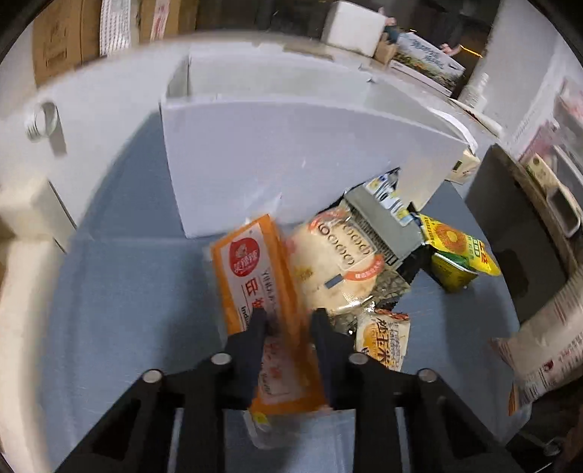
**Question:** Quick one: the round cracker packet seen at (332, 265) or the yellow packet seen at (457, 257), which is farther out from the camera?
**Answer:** The yellow packet, it's more distant.

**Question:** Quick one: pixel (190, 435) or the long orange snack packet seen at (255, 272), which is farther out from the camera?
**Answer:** The long orange snack packet seen at (255, 272), it's more distant.

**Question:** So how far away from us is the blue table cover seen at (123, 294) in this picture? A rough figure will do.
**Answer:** The blue table cover seen at (123, 294) sits about 14 cm away.

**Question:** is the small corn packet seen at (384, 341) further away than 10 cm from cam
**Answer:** Yes

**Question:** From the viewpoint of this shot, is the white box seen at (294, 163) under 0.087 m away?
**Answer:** No

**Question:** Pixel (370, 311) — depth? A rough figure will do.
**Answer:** I'd say 15 cm.

